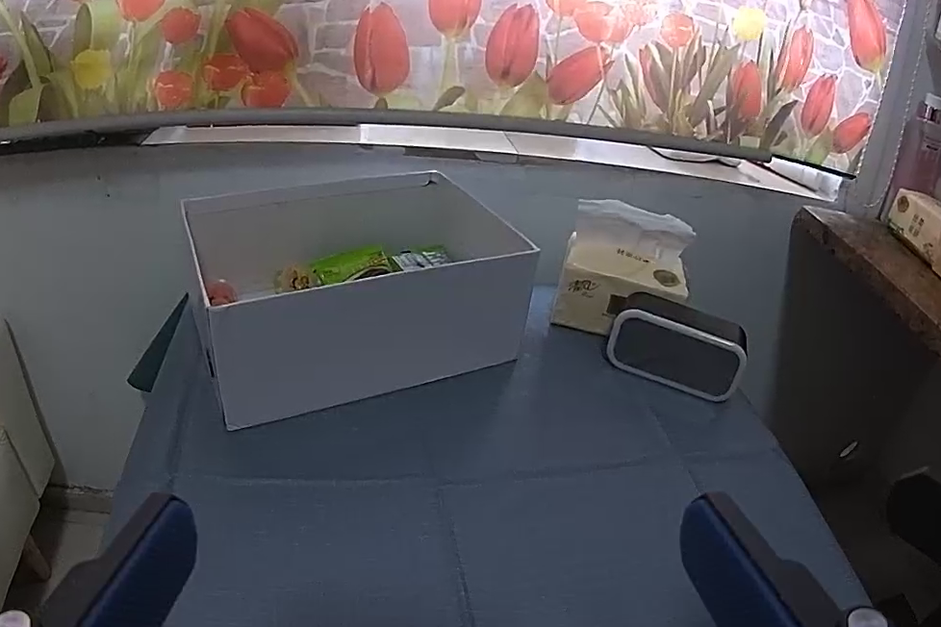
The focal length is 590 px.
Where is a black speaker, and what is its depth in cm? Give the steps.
Location: (679, 345)
Edges: (661, 384), (690, 306)
Apparent size = √((690 - 661)² + (384 - 306)²) = 83 px
True size ≈ 8.2 cm
Distance = focal length · true size / apparent size = 590 · 8.2 / 83 = 58.3 cm
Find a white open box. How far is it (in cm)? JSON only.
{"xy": [357, 326], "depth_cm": 45.9}
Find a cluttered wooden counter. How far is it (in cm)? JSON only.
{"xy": [934, 288], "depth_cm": 60.9}
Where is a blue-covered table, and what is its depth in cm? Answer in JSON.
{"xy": [453, 605], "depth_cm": 35.2}
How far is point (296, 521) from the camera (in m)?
0.393
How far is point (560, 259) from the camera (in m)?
0.802
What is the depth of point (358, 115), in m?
0.621
